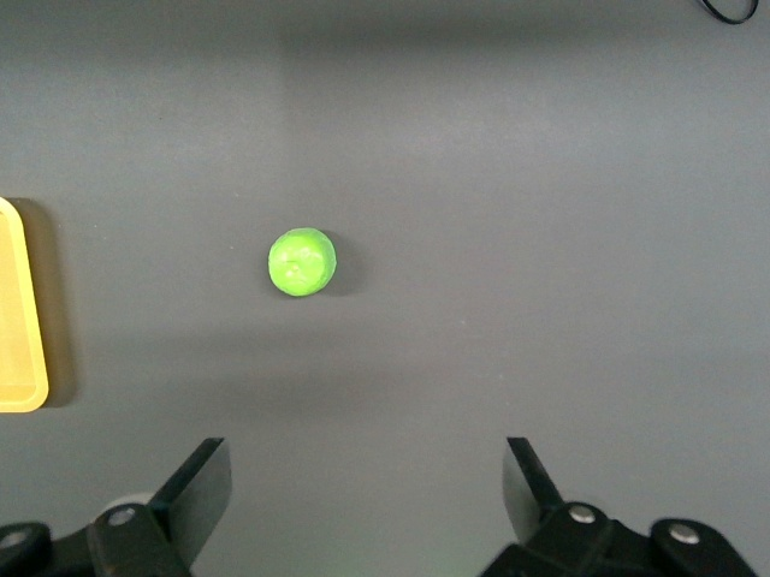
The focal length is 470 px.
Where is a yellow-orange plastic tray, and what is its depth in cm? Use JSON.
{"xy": [22, 361], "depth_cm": 58.0}
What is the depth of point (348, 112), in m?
0.52
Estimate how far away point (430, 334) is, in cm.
57.1
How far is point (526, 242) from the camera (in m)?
0.55
